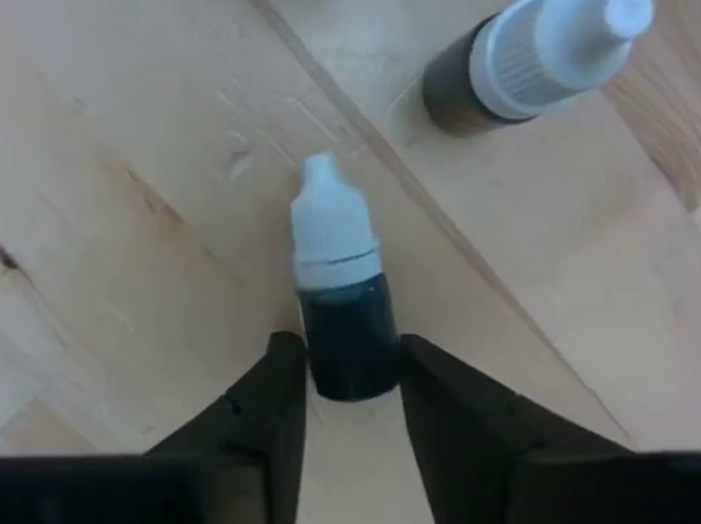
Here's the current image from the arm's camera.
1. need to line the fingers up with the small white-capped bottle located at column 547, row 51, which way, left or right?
right
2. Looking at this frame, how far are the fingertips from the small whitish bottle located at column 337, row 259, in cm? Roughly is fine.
approximately 3cm
